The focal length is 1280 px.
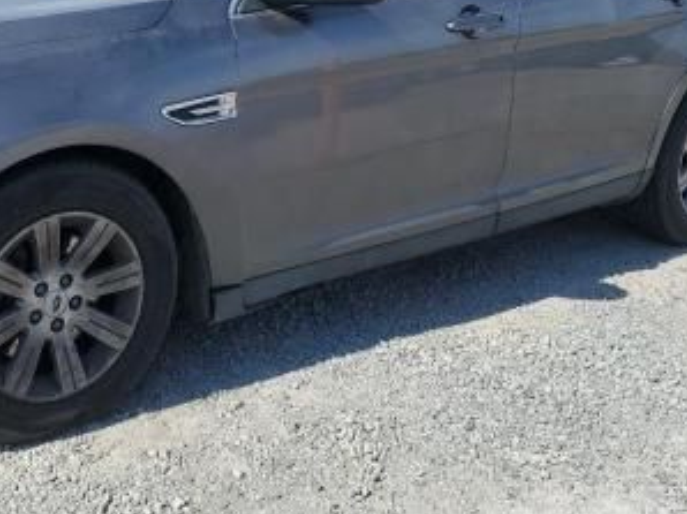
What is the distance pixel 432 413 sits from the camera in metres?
4.06

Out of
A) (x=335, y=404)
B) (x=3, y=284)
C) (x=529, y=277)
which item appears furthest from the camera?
(x=529, y=277)

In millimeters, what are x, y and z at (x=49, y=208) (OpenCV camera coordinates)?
(-801, -130, 3440)

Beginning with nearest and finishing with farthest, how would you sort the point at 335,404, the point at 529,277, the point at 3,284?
1. the point at 3,284
2. the point at 335,404
3. the point at 529,277

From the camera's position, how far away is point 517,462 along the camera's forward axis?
385 centimetres

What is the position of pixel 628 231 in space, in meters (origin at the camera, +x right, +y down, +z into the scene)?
(1.28, -0.12, 5.98)

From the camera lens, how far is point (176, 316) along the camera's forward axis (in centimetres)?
448

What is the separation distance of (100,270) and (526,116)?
1.85 meters

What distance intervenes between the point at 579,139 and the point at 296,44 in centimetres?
155

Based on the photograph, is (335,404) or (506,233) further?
(506,233)

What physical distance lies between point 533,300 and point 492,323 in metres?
0.32

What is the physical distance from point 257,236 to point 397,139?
64cm

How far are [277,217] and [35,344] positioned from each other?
2.92ft

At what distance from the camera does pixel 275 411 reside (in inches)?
157

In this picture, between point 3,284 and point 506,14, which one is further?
point 506,14

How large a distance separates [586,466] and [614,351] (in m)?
0.86

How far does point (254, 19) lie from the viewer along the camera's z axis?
3.86 meters

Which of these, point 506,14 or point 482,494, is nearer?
point 482,494

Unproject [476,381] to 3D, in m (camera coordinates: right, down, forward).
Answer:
(0.43, 0.40, 4.30)

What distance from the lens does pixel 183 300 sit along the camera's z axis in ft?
13.2

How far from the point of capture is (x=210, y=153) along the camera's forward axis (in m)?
3.77

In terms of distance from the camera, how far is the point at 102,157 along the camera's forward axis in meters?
3.61

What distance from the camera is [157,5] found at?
3.72 meters
